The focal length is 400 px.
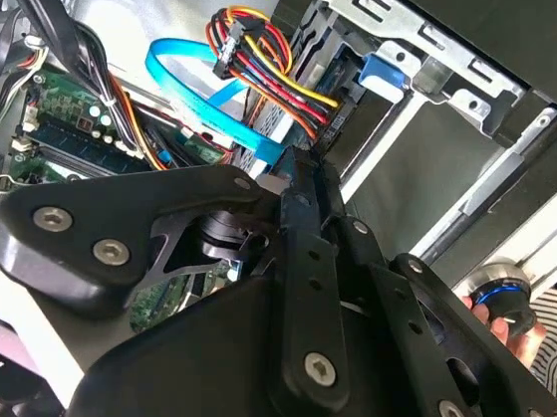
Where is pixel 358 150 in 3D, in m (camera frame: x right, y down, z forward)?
(0.034, -0.024, 0.166)

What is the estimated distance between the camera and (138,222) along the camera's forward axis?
80 millimetres

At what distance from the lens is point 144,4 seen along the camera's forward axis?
26.8 cm

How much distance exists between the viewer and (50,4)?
6.27 inches

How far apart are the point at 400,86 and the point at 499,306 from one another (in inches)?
13.19

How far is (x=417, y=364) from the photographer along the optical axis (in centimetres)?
7.4

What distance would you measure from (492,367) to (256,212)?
6.9cm

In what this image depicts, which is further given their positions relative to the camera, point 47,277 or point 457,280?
point 457,280

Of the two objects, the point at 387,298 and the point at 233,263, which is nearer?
the point at 387,298

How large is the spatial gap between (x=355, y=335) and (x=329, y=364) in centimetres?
2.0

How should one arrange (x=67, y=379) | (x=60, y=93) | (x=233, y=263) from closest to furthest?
(x=67, y=379)
(x=233, y=263)
(x=60, y=93)

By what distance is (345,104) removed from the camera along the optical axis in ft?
0.475

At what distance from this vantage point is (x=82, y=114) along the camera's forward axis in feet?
0.961

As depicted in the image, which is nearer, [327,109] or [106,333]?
[106,333]

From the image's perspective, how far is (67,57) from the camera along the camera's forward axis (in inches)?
7.70

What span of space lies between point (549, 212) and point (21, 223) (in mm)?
437

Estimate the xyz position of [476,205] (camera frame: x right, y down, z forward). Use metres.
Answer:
(0.082, -0.001, 0.163)

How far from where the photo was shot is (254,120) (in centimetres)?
23.6

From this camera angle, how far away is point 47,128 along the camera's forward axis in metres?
0.286

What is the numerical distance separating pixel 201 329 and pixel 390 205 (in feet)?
0.678

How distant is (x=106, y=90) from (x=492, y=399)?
22.9 centimetres

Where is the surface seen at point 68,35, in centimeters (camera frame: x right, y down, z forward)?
(-9.5, -7.8, 17.5)

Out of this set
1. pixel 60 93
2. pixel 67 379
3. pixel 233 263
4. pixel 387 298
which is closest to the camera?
pixel 67 379
